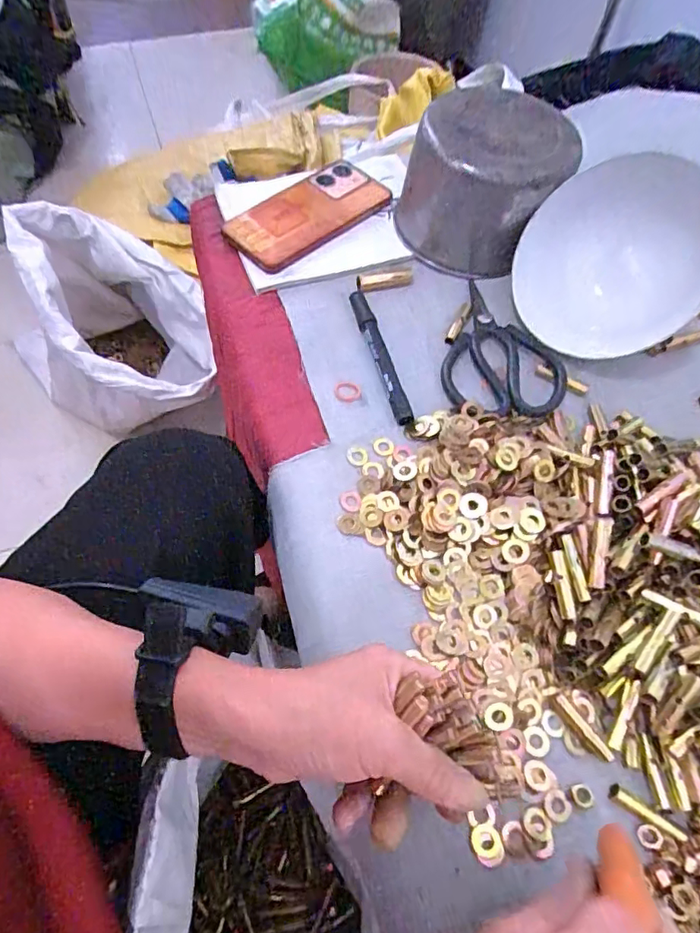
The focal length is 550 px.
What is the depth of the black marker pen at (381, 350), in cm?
45.6
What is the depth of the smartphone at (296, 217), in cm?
53.6
